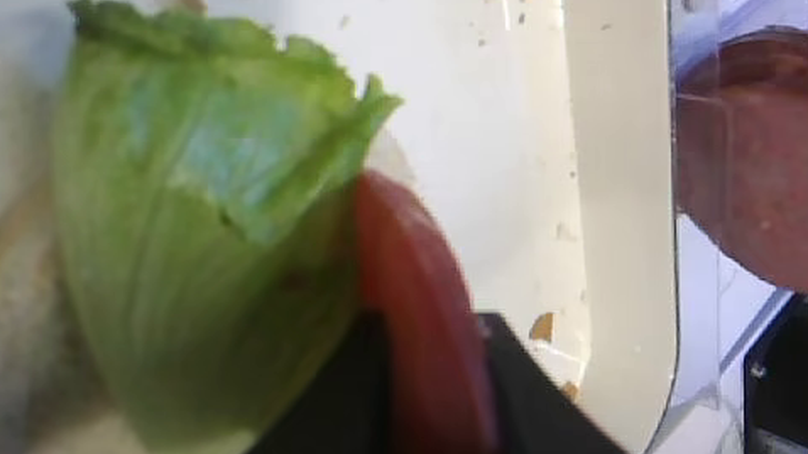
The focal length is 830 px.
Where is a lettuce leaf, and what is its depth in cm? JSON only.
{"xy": [196, 238], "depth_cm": 10.8}
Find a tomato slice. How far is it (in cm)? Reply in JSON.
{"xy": [421, 373], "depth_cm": 9.5}
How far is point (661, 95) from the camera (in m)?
0.209
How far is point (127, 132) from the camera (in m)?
0.102
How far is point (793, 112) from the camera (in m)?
0.216
